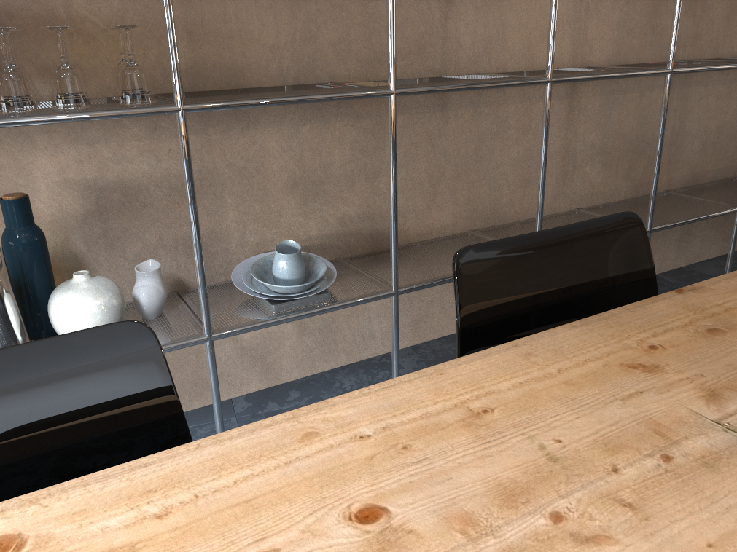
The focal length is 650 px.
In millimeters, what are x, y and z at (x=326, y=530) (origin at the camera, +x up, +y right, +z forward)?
(-225, -37, 572)

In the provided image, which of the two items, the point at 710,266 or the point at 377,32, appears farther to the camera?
the point at 710,266

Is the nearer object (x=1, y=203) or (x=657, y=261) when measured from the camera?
(x=1, y=203)

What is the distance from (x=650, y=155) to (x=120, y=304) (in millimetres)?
2345

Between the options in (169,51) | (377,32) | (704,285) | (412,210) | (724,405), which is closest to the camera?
(724,405)

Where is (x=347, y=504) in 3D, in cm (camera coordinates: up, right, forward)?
(-21, -2, 60)

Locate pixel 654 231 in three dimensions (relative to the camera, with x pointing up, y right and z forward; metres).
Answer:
(0.17, 1.08, 2.44)

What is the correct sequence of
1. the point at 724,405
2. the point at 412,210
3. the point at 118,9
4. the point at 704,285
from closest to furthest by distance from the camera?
the point at 724,405, the point at 704,285, the point at 118,9, the point at 412,210

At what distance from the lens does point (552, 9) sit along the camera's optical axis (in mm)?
1898

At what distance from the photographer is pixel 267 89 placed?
1811 millimetres

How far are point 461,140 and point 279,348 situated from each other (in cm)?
98

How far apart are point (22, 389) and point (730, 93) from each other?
128 inches

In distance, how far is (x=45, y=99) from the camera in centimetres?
164

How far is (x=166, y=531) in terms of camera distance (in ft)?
1.89

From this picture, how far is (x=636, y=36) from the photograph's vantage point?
2.62 metres

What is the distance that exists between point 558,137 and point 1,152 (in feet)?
6.34

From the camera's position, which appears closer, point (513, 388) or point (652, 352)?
point (513, 388)

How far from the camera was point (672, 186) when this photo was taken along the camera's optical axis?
3.01 metres

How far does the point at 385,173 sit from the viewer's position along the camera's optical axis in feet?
7.26

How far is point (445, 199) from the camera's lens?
2374 millimetres

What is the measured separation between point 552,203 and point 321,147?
3.56ft

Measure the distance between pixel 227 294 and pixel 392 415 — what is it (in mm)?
1262

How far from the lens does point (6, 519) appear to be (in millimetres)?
595
